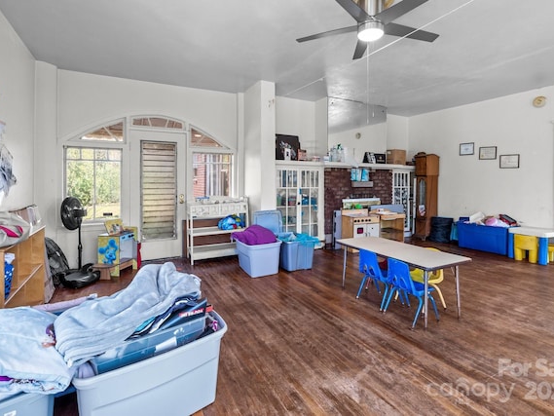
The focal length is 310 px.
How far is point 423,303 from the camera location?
328 cm

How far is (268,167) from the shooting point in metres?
5.90

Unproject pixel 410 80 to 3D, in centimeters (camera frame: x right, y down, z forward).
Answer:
(243, -232, 561)

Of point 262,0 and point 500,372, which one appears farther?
point 262,0

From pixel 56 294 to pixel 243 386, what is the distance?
10.9 feet

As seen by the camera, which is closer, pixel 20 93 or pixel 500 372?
pixel 500 372

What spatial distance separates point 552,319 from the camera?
3235 mm

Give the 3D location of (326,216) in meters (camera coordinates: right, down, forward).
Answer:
(1.10, 0.19, 6.89)

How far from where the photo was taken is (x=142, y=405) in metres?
1.70

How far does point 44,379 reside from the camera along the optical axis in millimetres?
1490

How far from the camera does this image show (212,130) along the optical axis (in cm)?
623

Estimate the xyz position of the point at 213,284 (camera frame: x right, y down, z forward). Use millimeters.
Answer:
(-909, 1111, 4553)

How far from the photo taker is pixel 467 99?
675cm

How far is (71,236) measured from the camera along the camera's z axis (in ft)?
17.3

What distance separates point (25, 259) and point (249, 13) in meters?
3.41

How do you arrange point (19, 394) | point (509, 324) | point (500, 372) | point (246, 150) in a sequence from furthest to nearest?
point (246, 150), point (509, 324), point (500, 372), point (19, 394)

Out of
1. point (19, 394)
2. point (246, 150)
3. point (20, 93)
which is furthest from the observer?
point (246, 150)

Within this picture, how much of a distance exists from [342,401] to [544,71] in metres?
6.09

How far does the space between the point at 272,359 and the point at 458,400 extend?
53.8 inches

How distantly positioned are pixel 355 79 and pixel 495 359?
186 inches

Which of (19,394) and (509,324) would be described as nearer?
(19,394)

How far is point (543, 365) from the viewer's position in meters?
2.43

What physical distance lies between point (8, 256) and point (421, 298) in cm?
367
